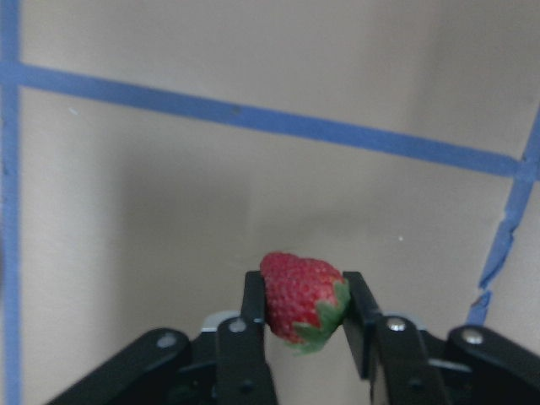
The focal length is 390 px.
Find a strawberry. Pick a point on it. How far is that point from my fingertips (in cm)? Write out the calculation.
Where the fingertips would meet: pixel (305, 296), depth ~ 15.9 cm
Strawberry: pixel (308, 295), depth ~ 13.6 cm
Ahead = object depth - fingertip depth = 13.6 - 15.9 = -2.3 cm
Right of the fingertips ~ -0.1 cm
Down from the fingertips ~ -0.6 cm
Total distance = sqrt(ahead**2 + right**2 + down**2) = sqrt((-2.3)**2 + (-0.1)**2 + (-0.6)**2) = 2.4 cm
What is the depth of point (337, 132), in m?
0.180
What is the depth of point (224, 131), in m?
0.180
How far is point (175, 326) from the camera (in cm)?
20.7
